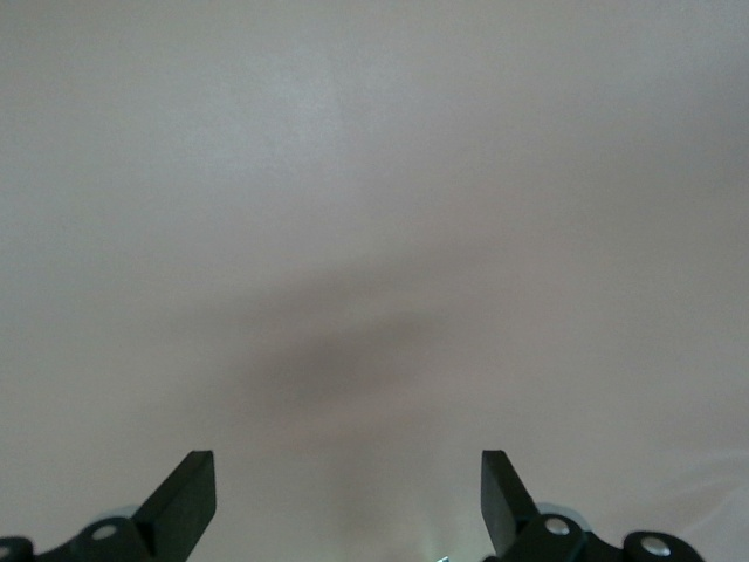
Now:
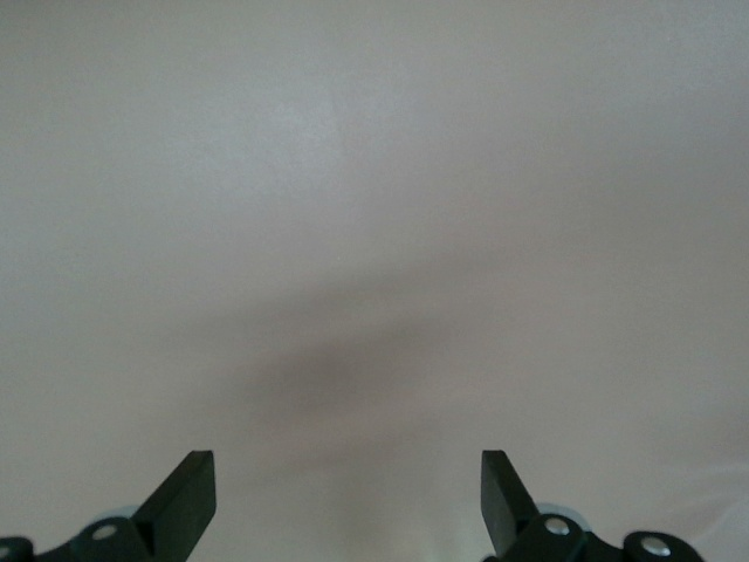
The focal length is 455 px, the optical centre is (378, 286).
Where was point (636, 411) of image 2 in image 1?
[639, 396]
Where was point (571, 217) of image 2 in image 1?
[578, 196]
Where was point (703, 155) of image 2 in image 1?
[715, 132]
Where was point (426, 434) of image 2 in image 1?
[426, 419]
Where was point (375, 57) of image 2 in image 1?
[376, 25]
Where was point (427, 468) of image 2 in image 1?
[426, 453]
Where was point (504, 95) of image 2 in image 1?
[511, 67]
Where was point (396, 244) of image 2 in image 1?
[396, 222]
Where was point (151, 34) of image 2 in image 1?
out of view
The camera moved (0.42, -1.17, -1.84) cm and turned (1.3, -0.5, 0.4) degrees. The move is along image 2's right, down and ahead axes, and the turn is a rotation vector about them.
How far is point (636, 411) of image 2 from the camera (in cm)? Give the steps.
Match in image 1: (639, 396)
Lens distortion: small
Without the rotation = (639, 396) rotated by (-1.3, 0.5, -0.4) degrees = (647, 406)
Shift in x = 647 - 636 = 11 px
Pixels from centre = 647 - 378 = 269 px
Depth = (focal length · move right - pixels from centre · move ahead) / shift = (455 · 0.42 - 269 · (-1.84)) / 11 = (191.1 - (-494.96)) / 11 = 686.06 / 11 = 62.4 cm
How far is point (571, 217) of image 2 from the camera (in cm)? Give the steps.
Match in image 1: (578, 196)
Lens distortion: small
Without the rotation = (578, 196) rotated by (-1.3, 0.5, -0.4) degrees = (581, 205)
Shift in y = 205 - 217 = -12 px
Pixels from centre = 205 - 286 = -81 px
Depth = (focal length · move down - pixels from centre · move ahead) / shift = (455 · (-1.17) - (-81) · (-1.84)) / (-12) = (-532.35 - 149.04) / (-12) = -681.39 / (-12) = 56.8 cm
